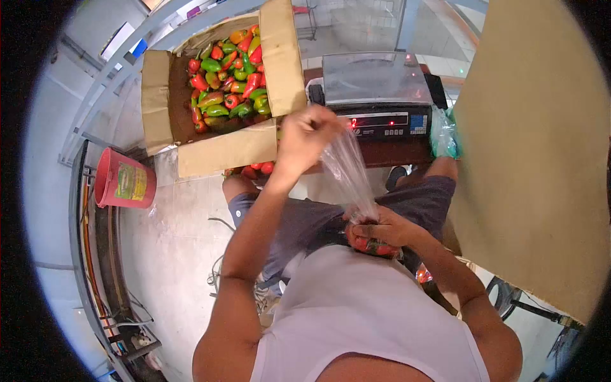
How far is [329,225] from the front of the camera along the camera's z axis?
1.641 ft

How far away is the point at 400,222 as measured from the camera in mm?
336

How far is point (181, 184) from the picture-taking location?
48.05 inches

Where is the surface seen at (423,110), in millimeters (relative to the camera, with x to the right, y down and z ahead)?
(317, -226, 541)

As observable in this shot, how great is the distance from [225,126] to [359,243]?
48.5 cm

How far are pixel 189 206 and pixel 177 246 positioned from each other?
34.6cm

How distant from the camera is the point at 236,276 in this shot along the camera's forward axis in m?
0.284

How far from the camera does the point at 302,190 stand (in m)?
1.103

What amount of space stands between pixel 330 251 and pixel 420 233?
0.589ft

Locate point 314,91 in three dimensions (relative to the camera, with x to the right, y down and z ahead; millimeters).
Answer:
(-34, -331, 671)

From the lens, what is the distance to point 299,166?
0.942 feet

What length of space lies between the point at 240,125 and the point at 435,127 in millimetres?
619

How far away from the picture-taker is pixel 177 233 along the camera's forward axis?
1.136 meters

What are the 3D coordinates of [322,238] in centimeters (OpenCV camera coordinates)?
(-0.4, 14.6, 48.4)

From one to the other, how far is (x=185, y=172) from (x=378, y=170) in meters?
0.860

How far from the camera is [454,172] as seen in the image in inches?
18.93

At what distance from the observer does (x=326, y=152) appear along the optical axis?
0.321 m

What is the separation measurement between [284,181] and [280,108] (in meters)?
0.182
